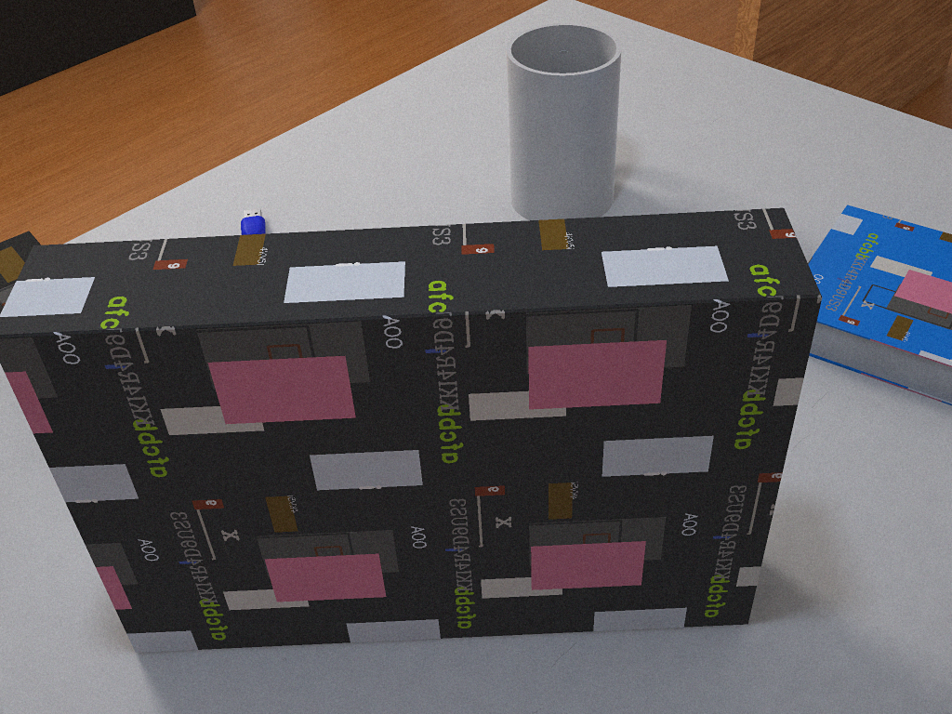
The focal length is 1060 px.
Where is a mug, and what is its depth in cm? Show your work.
Location: (562, 120)
Edges: (509, 121), (616, 121)
Apparent size = 616 - 509 = 107 px
Actual size ≈ 7.0 cm
Depth = focal length · actual size / apparent size = 1060 · 7.0 / 107 = 69.3 cm
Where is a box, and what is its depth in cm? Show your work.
Location: (419, 423)
Edges: (42, 452), (795, 414)
Apparent size = √((795 - 42)² + (452 - 414)²) = 754 px
Actual size ≈ 28.2 cm
Depth = focal length · actual size / apparent size = 1060 · 28.2 / 754 = 39.6 cm
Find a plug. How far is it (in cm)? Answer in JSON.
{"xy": [253, 222], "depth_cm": 72.9}
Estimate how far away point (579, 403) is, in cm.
38.8
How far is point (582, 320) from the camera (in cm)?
36.1
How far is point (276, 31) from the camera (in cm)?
243.8
